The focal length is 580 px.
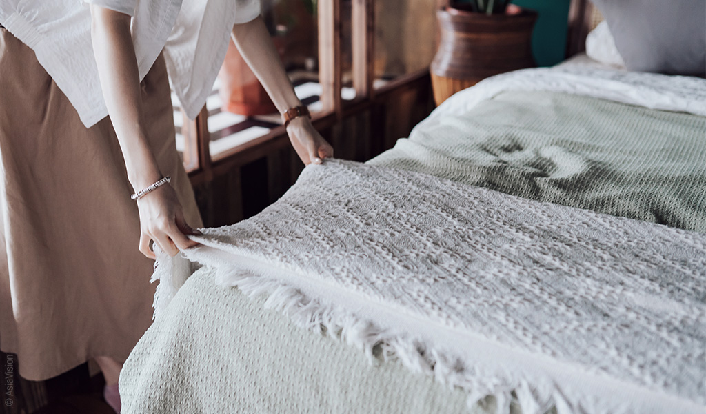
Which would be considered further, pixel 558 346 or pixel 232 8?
pixel 232 8

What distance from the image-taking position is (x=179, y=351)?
0.72m

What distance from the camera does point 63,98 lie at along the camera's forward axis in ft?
3.44

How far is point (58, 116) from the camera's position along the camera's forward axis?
3.47ft

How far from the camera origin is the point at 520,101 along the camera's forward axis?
1472 millimetres

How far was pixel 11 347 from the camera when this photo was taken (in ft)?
3.87

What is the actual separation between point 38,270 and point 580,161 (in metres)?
1.03

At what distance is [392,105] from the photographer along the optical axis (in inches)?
102

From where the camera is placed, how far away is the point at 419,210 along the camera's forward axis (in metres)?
0.82

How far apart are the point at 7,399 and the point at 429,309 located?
1116 millimetres

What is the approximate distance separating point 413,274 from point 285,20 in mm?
1724

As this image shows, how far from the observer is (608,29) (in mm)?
1903

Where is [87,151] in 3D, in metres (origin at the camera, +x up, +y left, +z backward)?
(0.10, 0.49, -1.07)

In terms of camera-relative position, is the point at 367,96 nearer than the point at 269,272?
No

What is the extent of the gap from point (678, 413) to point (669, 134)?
904mm

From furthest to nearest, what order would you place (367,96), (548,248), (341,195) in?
1. (367,96)
2. (341,195)
3. (548,248)

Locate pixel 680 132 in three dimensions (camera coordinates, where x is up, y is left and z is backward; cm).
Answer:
(16, -70, -123)

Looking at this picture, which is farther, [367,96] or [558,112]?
[367,96]

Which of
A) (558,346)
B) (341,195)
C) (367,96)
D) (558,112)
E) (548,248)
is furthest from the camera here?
(367,96)

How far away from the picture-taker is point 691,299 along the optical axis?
1.99 ft

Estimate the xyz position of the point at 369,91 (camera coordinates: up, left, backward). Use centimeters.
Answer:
(48, -7, -241)

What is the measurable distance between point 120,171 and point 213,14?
1.13 ft

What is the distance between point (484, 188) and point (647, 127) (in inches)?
23.4
